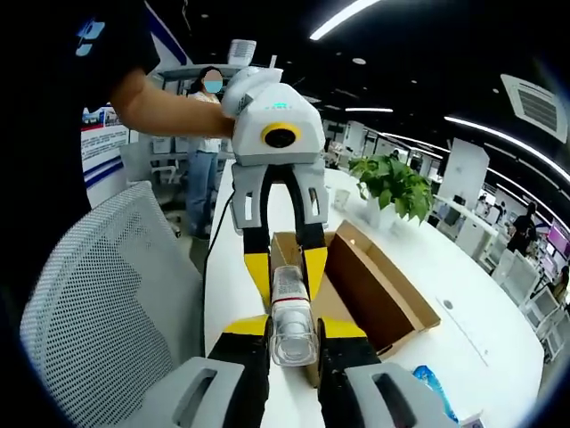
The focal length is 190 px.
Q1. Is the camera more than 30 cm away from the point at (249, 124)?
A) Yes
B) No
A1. B) No

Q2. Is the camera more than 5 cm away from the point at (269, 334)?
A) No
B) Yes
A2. B) Yes

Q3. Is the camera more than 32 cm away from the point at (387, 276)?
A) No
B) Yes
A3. B) Yes

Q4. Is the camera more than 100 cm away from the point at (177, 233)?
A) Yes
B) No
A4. A) Yes

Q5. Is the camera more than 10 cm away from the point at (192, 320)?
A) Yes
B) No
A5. A) Yes

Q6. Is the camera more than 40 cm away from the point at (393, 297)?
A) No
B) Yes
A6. A) No

